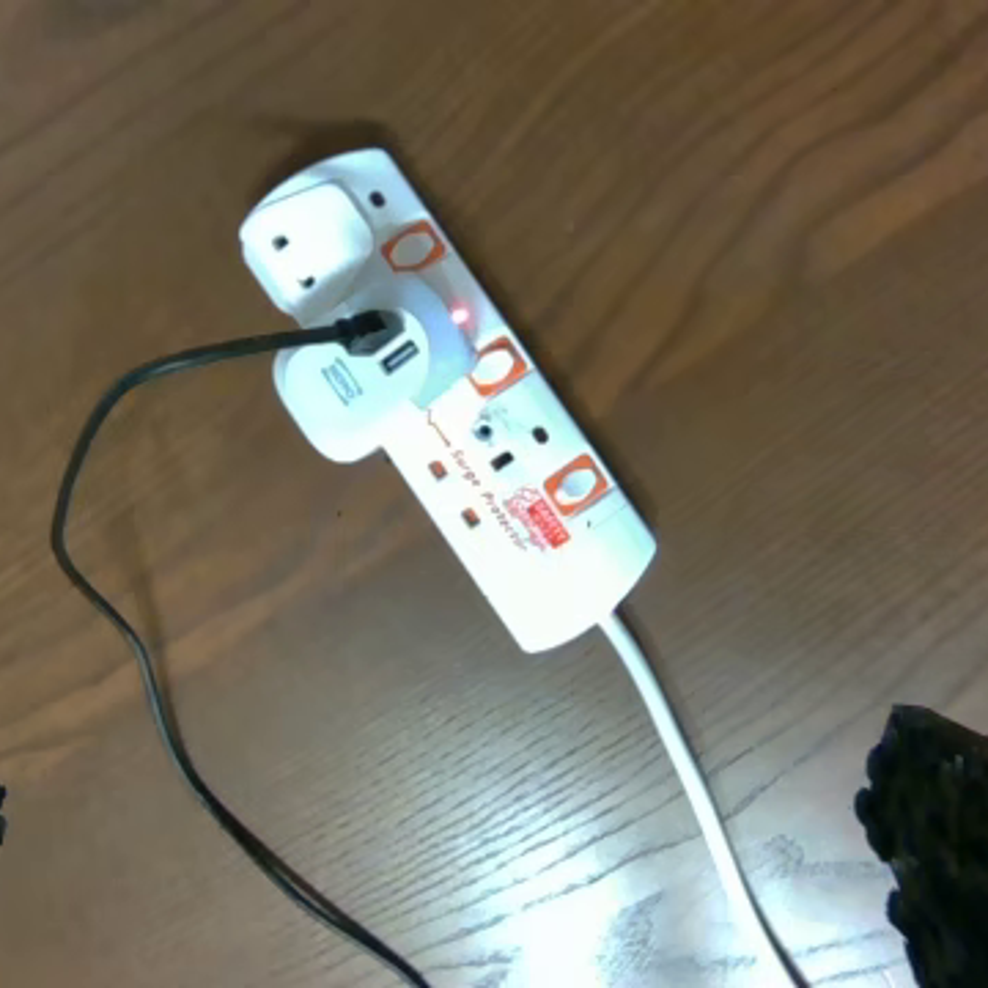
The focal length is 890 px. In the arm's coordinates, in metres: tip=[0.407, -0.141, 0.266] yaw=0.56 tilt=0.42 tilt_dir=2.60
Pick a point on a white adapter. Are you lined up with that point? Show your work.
White adapter: pixel (443, 399)
Going straight down, the gripper lands at: (522, 543)
Gap right in the image ~ -0.030 m
Gap up in the image ~ 0.054 m
Image right, in the arm's axes = (cos(yaw), sin(yaw)) = (cos(0.56), sin(0.56)) = (0.847, 0.531)
Image up, in the arm's axes = (-sin(yaw), cos(yaw)) = (-0.531, 0.847)
Move = gap right * image right + gap up * image up = -0.030 * (0.847, 0.531) + 0.054 * (-0.531, 0.847) = (-0.054, 0.030) m
Target = tip + move = (0.407, -0.141) + (-0.054, 0.030) = (0.353, -0.111) m
Distance to move = sqrt((-0.054)**2 + 0.030**2) = 0.062 m
Lined up (within 0.02 m)? 0.062 >= 0.02, so no
